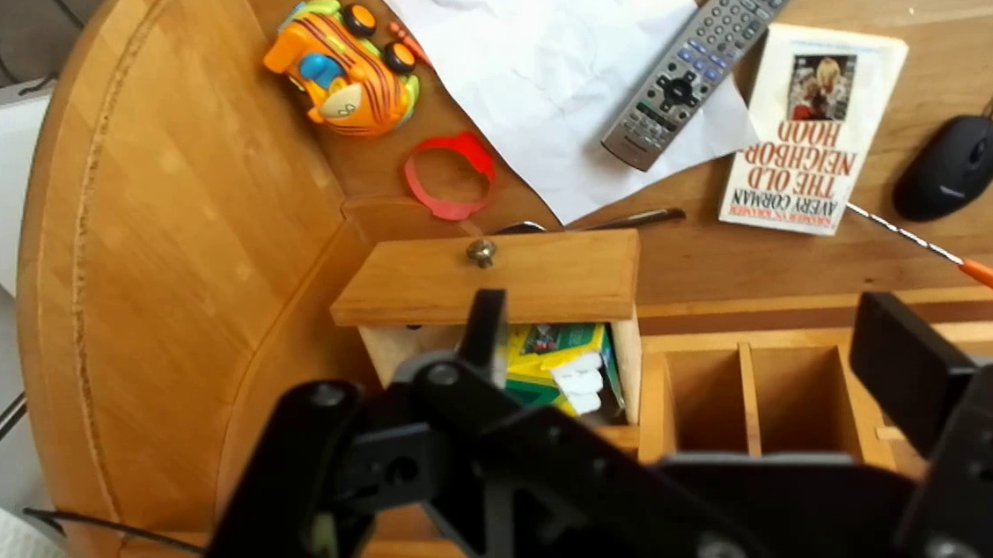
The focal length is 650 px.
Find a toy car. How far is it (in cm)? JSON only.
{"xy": [349, 83], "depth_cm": 53.2}
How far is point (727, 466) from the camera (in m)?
0.095
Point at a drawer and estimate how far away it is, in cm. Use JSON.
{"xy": [542, 276], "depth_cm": 43.2}
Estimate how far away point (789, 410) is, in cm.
53.5
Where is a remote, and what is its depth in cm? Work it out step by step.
Location: (701, 56)
Edges: (671, 40), (723, 81)
Apparent size = √((723 − 671)² + (81 − 40)²) = 66 px
True size ≈ 5.3 cm
Distance from the camera = focal length × true size ÷ apparent size = 650 × 5.3 ÷ 66 = 52.2 cm
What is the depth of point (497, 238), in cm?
47.8
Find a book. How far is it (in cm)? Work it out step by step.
Location: (811, 135)
Edges: (783, 231), (840, 31)
Apparent size = √((840 − 783)² + (231 − 31)²) = 208 px
True size ≈ 18.1 cm
Distance from the camera = focal length × true size ÷ apparent size = 650 × 18.1 ÷ 208 = 56.6 cm
